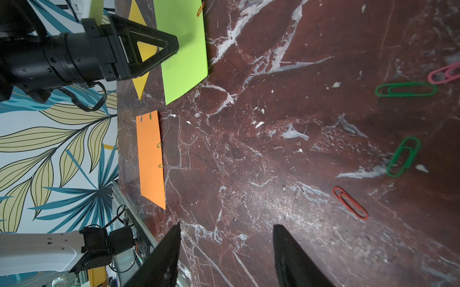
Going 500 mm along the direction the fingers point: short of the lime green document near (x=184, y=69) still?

Nope.

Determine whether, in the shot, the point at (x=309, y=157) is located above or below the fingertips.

Above.

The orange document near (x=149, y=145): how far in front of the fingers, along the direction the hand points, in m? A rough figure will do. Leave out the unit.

0.29

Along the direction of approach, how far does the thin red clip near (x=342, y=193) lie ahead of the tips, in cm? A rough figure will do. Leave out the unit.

4

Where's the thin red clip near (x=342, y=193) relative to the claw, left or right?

right

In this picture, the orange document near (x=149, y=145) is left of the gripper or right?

left

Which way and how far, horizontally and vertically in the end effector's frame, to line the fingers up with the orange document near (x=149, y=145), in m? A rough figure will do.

left by 0.19 / down by 0.10

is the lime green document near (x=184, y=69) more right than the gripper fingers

Nope.

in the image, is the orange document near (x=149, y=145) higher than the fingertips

Yep.

